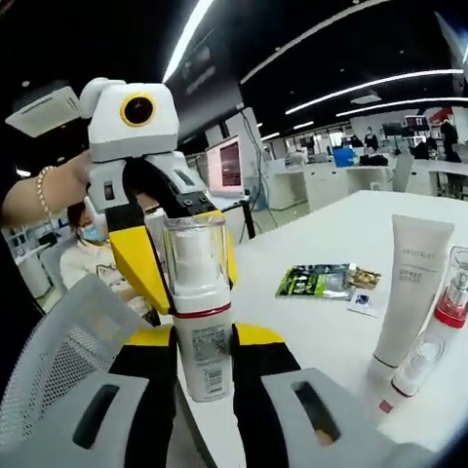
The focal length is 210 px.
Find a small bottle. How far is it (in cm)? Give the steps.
Location: (195, 241)
Edge pixels: (173, 310), (230, 307)
Span in the image = √((230 − 173)² + (310 − 307)²) = 57 px
Real span ≈ 2.7 cm
Distance from the camera = focal length × real span / span in the image = 210 × 2.7 / 57 = 9.9 cm
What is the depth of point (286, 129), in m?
4.847
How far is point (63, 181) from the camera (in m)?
0.202
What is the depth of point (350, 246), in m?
0.444
